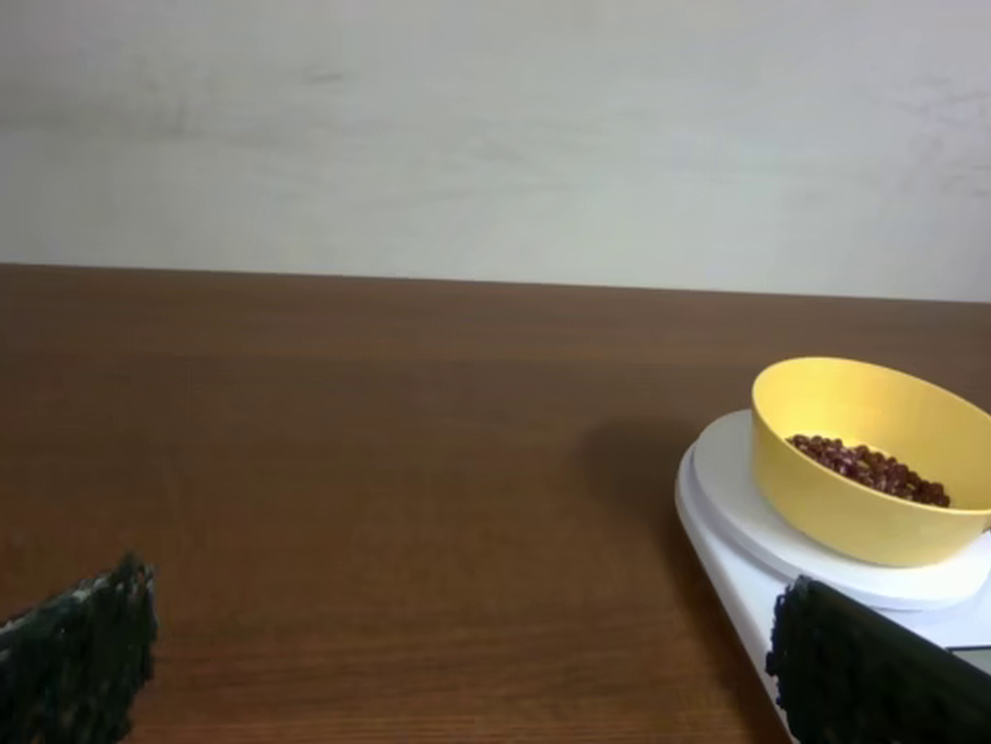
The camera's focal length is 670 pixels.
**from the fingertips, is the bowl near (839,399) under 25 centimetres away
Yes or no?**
No.

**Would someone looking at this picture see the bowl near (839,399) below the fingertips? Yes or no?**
No.

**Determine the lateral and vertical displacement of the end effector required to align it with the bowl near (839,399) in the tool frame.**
Right 19.8 centimetres, down 10.1 centimetres.

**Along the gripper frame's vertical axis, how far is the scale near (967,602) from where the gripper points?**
Down 15.4 centimetres.

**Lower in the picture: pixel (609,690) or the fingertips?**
Pixel (609,690).

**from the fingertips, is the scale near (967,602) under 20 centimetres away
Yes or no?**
No.

